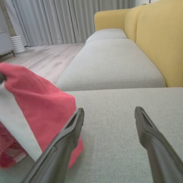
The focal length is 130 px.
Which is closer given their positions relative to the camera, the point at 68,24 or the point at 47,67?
the point at 47,67

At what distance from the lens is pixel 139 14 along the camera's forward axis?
134.4 centimetres

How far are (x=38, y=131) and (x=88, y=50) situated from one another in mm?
996

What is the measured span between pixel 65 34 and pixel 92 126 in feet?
12.62

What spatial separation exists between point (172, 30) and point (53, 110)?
2.118 ft

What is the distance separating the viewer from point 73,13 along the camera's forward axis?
3416 mm

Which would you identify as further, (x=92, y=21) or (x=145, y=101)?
(x=92, y=21)

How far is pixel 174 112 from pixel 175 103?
4.6 cm

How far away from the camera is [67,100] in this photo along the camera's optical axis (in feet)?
0.79

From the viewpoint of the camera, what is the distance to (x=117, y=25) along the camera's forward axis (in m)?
2.60

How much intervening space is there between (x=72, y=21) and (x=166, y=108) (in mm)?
3773

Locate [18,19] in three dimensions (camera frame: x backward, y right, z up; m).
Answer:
(-3.651, -1.912, 1.901)

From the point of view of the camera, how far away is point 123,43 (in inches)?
46.49

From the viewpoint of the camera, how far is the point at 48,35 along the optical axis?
3.77 m

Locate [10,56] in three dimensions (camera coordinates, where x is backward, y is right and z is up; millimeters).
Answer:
(-3122, -1821, 795)

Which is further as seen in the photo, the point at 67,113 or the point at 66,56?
the point at 66,56

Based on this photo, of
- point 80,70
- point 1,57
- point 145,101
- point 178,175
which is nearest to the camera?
point 178,175

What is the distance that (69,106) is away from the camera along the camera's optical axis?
0.788 feet

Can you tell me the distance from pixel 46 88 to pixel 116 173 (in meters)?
0.18

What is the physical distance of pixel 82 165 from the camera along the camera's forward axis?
0.708ft

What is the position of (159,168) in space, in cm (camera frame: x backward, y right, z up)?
(-5.7, 3.4, -3.9)

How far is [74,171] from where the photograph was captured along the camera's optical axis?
20.9 centimetres

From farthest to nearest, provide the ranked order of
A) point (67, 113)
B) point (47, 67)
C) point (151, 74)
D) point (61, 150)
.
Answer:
point (47, 67) → point (151, 74) → point (67, 113) → point (61, 150)
